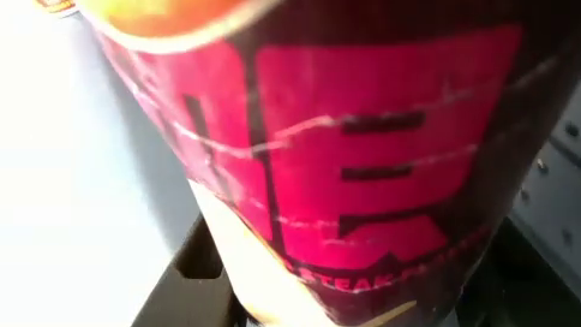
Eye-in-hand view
Q: From the point at (x=79, y=292), how far is the point at (x=48, y=244)? [centimetres] Roughly is fine. Leave out the unit.
A: 4
Q: depth of the point at (x=305, y=281)
[centimetres] Roughly is fine. Leave out the unit.
A: 6
Q: At what distance from the camera does the point at (x=124, y=257) appear? [centimetres] Roughly is fine. Leave out the unit.
A: 24
Q: which is nearer, the point at (x=79, y=292) or the point at (x=12, y=116)
A: point at (x=79, y=292)
Q: What distance separates the point at (x=157, y=267) from the camera? [centimetres] Roughly is fine. Leave out the unit.
A: 23
